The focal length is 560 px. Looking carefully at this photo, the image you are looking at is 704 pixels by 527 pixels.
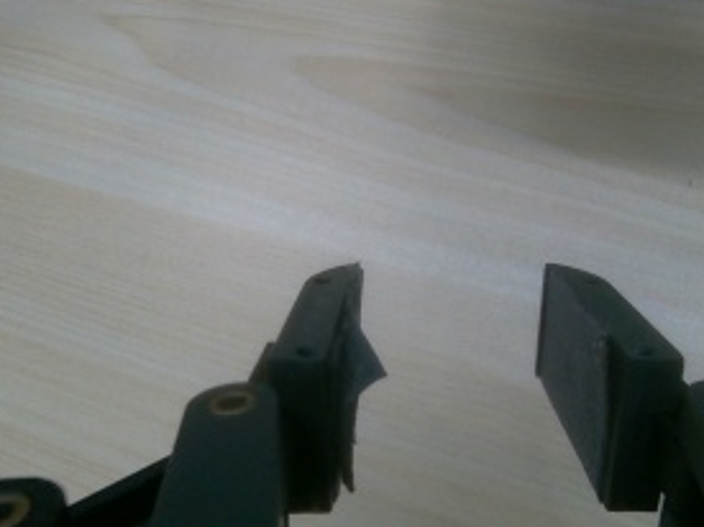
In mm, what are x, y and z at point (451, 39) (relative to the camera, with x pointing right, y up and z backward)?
(35, 77, -190)

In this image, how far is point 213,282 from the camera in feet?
0.607

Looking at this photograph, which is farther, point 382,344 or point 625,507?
point 382,344

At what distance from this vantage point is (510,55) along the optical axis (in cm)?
18.4

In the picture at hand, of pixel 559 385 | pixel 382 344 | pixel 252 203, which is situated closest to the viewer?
pixel 559 385

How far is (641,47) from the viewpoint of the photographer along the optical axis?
0.174 metres

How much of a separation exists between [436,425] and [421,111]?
101mm

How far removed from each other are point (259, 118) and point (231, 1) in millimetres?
53

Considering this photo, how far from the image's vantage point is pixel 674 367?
0.067 m

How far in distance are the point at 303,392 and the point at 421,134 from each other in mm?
127

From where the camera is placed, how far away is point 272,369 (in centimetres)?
7.5

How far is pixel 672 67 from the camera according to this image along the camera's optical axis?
17.0 cm

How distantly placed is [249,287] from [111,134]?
82 mm

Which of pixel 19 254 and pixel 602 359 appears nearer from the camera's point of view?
pixel 602 359

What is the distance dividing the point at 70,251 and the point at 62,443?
64 millimetres

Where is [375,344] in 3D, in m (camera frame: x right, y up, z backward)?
(0.007, -0.024, -0.167)

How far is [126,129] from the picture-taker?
0.209 metres

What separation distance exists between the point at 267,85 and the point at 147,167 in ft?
0.168

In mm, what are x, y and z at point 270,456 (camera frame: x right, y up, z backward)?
(-9, -21, -61)

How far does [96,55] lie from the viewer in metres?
0.223

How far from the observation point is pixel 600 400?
74mm

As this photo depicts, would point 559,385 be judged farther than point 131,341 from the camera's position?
No

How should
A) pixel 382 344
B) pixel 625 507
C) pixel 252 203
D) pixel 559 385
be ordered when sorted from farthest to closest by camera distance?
pixel 252 203 → pixel 382 344 → pixel 559 385 → pixel 625 507
